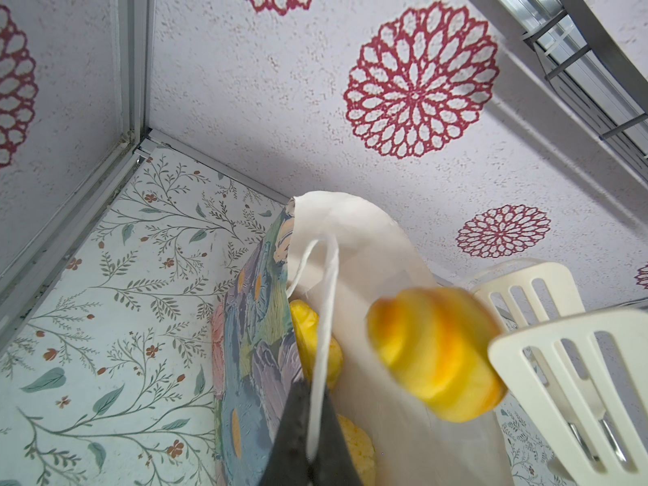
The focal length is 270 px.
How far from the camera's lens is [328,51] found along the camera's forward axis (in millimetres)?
378

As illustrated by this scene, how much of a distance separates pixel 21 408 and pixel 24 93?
0.969 feet

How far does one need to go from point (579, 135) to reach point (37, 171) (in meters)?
0.759

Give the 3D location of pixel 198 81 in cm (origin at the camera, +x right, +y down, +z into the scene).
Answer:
(-20.2, -24.3, 42.3)

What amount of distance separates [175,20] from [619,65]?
495mm

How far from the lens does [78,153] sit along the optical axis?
376 mm

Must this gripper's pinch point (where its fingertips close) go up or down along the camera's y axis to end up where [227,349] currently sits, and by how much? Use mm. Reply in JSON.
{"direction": "down", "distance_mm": 52}

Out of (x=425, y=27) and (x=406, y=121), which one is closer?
(x=425, y=27)

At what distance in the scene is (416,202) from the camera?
57.7cm

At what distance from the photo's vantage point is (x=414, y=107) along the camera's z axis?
0.428 metres

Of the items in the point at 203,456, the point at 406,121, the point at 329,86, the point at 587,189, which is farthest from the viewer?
the point at 587,189

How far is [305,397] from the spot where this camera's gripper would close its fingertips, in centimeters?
1.2

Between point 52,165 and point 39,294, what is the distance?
15.7cm

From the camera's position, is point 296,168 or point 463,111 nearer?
point 463,111

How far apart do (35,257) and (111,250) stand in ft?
0.311

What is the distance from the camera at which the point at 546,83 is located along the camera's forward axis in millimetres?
388

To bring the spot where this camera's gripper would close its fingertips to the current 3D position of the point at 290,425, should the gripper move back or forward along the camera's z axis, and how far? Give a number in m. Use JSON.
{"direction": "back", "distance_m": 0.021}

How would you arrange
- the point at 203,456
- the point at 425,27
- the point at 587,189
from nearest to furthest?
the point at 203,456 → the point at 425,27 → the point at 587,189

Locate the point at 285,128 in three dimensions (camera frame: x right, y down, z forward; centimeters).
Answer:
(-7.0, -18.8, 47.2)

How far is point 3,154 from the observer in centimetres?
25.7

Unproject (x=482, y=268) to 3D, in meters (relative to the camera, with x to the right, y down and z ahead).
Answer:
(0.404, 0.061, 0.724)

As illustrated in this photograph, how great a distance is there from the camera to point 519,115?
42.5 cm

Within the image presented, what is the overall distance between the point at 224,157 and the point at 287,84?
0.636 feet

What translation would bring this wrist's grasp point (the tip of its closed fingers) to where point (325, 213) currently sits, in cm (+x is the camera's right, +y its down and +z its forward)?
(0.7, -7.4, 14.2)

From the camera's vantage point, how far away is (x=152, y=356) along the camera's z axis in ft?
1.069

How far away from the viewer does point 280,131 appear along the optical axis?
47.6 cm

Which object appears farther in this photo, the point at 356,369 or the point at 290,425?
the point at 356,369
